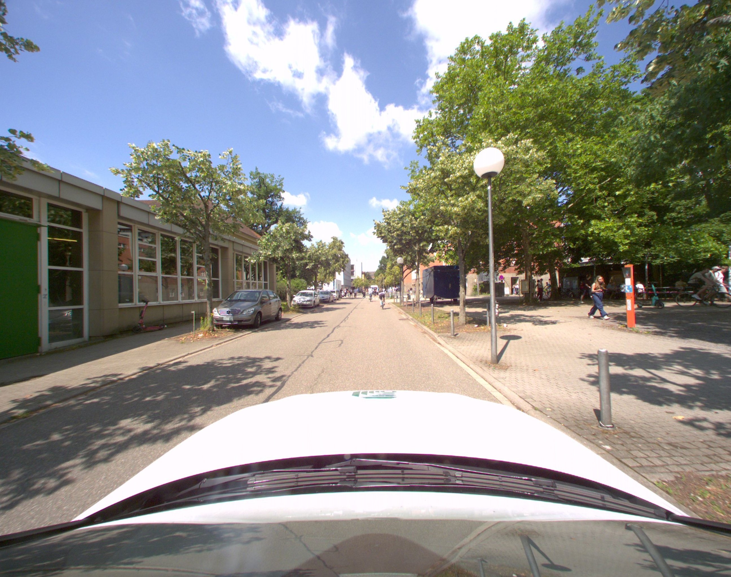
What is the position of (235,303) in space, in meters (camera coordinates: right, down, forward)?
(-5.39, 0.64, 10.90)

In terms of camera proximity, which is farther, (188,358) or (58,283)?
(58,283)

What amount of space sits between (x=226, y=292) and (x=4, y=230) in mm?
9777

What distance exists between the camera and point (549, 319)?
1020 centimetres

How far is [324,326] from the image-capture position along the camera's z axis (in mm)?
11348

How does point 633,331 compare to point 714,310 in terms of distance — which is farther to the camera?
point 714,310

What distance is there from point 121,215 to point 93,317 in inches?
134

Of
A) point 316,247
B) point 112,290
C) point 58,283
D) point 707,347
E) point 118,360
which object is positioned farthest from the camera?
point 316,247

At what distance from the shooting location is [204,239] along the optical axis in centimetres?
947

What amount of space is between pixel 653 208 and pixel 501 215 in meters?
23.4

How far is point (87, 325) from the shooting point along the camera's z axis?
8.67m

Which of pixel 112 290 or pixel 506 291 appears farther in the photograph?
pixel 506 291

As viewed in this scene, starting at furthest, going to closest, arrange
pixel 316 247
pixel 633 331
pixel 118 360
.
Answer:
pixel 316 247
pixel 633 331
pixel 118 360

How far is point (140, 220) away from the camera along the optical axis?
10.1 m

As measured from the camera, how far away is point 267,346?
741 centimetres

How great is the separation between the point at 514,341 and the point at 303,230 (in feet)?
49.4

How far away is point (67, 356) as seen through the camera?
273 inches

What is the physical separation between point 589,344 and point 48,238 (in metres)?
14.2

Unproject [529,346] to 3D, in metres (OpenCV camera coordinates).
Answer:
(3.71, 1.36, 6.38)

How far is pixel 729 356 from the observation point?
4.76m

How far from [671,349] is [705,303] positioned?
1347 centimetres

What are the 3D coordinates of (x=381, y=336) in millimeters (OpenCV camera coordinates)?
(338, 1552, 8686)

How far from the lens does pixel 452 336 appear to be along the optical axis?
789cm
